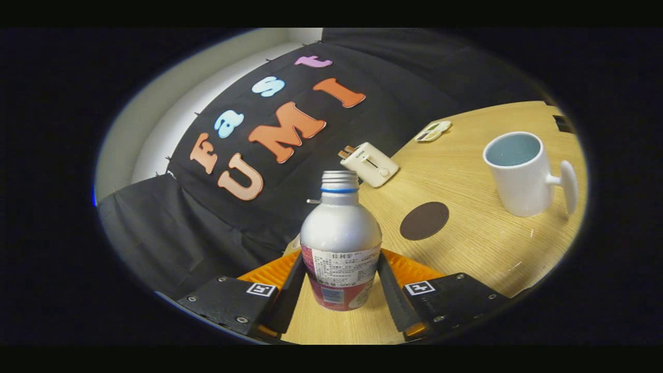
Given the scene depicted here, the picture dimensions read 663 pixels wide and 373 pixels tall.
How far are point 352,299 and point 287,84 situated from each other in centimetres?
115.2

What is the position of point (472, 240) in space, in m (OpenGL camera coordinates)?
(0.180, -0.071, -0.160)

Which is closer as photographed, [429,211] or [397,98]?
[429,211]

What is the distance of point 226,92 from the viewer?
0.766 m

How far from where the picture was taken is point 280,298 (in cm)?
7.3

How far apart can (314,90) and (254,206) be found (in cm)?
91.6

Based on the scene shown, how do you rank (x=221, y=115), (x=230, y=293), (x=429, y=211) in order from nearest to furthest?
(x=230, y=293)
(x=429, y=211)
(x=221, y=115)

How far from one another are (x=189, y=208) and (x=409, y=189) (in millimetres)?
1359

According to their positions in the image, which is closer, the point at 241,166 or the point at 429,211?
the point at 429,211

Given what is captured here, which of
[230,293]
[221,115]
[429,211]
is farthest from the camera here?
[221,115]

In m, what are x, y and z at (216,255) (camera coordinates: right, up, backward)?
(-0.772, -0.462, -0.838)

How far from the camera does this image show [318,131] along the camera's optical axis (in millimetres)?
905

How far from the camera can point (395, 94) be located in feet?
2.741

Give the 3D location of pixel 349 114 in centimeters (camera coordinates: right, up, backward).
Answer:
(8.5, 52.4, -88.7)

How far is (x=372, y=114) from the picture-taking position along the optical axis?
2.919 ft

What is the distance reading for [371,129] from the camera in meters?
0.918

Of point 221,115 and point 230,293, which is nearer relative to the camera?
point 230,293

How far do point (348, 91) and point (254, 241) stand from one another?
4.264 ft

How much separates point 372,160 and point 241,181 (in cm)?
81.2

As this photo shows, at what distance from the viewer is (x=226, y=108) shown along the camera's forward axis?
31.61 inches

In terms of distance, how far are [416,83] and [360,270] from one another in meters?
1.192

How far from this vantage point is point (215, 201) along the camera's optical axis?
980 mm

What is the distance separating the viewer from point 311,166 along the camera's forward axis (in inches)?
37.81
